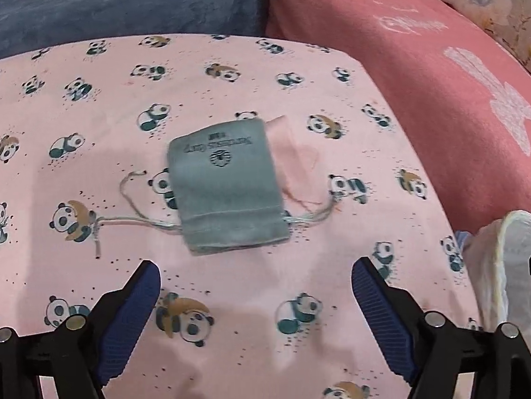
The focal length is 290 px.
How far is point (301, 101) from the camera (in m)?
0.278
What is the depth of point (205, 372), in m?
0.140
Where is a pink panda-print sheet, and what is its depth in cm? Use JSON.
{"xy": [24, 146], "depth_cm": 19.1}
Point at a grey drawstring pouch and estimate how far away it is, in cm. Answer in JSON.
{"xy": [222, 174], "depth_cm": 20.0}
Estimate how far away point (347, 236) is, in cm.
20.7
